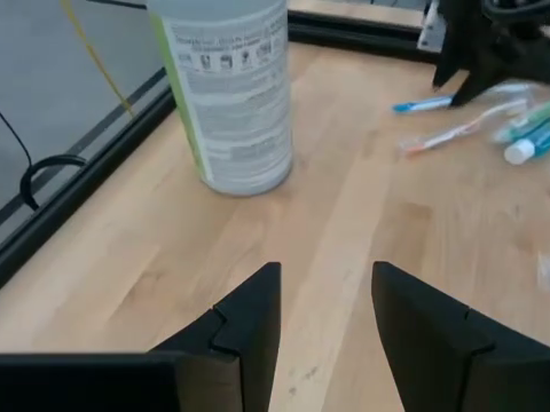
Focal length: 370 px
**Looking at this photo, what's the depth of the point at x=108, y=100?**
79.4 in

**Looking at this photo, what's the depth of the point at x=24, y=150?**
70.1 in

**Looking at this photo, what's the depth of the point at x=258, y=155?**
14.0 in

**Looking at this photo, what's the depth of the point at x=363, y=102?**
19.4 in

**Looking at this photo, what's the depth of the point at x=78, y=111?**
77.5 in

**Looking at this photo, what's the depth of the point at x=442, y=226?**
13.9 in

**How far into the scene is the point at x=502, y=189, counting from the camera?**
14.9 in

